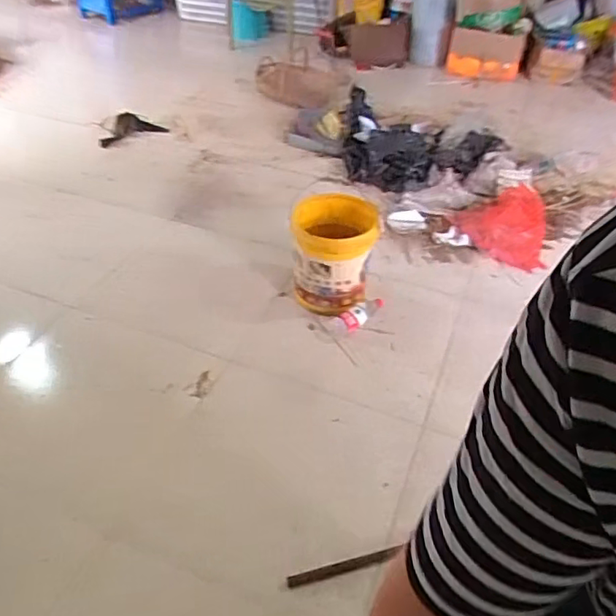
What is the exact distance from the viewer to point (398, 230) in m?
2.117

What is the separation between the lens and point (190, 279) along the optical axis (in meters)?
1.803

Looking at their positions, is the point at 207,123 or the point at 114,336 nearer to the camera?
the point at 114,336

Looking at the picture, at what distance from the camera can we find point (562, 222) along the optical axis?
7.234 ft

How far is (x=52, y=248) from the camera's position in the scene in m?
1.870

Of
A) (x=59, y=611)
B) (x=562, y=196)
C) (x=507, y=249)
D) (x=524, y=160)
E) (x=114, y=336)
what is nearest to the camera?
(x=59, y=611)

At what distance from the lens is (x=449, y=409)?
1.465m

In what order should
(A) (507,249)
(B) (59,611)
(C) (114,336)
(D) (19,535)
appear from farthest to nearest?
(A) (507,249)
(C) (114,336)
(D) (19,535)
(B) (59,611)

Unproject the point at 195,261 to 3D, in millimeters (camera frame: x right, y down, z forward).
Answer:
(-377, -155, 1862)

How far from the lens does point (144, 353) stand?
155.1 centimetres

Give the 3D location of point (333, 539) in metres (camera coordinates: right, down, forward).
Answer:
(0.054, 0.498, 1.210)

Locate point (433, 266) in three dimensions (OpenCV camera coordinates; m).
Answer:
(0.440, -0.148, 1.972)

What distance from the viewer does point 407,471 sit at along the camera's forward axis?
1.334m

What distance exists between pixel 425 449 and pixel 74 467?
0.832 metres

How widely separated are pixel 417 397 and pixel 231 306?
63.4 cm

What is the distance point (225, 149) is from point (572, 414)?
2.475m

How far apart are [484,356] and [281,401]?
1.967ft

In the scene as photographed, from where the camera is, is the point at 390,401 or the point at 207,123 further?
the point at 207,123

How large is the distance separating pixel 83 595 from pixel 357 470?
637 mm

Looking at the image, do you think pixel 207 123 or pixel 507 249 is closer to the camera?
pixel 507 249

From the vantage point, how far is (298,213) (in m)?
1.714

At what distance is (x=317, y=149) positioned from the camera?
261.8 centimetres

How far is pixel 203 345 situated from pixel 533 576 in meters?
1.401
